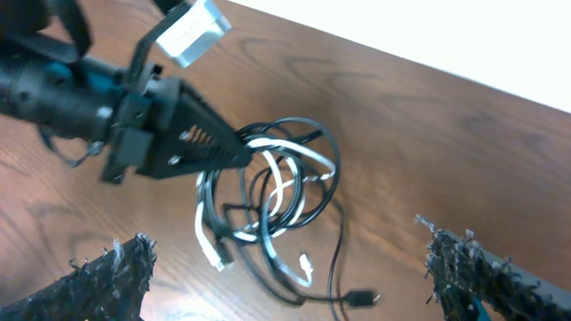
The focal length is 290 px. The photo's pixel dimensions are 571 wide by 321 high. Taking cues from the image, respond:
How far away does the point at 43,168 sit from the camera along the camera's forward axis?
1.705ft

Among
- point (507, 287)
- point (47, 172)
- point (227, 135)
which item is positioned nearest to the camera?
point (507, 287)

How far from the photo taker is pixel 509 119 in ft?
1.54

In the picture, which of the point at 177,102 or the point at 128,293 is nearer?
the point at 128,293

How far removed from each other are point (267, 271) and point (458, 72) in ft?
1.54

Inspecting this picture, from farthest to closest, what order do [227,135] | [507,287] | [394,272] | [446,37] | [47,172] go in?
1. [47,172]
2. [446,37]
3. [394,272]
4. [227,135]
5. [507,287]

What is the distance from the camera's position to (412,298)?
1.238ft

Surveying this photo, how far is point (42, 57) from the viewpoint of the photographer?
0.562ft

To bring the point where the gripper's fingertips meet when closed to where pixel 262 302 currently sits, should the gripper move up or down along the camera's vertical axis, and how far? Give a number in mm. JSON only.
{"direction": "down", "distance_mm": 161}

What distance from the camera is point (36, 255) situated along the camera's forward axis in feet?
1.48

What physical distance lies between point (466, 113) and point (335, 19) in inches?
11.55

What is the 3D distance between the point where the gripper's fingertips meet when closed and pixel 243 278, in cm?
34.6

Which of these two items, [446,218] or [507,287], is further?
[446,218]

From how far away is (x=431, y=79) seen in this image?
1.696ft

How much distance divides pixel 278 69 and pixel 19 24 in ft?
1.44

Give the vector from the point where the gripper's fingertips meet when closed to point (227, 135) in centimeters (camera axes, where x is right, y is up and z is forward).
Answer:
(-4.4, 5.3, 13.7)

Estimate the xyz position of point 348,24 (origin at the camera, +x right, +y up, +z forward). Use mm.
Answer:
(126, 257, 550)

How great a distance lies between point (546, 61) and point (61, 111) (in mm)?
589

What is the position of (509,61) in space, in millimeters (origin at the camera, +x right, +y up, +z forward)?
(356, 152, 449)

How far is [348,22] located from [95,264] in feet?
1.90

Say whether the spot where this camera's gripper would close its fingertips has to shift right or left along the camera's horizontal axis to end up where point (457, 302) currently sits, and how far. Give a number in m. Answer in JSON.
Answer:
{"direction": "right", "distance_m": 0.051}

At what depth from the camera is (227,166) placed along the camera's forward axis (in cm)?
24.7

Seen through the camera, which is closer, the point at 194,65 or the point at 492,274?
the point at 492,274

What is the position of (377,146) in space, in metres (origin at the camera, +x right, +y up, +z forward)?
(0.156, 0.020, 0.473)

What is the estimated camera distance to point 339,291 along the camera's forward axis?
0.39m

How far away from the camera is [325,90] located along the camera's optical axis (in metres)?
0.53

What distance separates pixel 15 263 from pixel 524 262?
0.74 metres
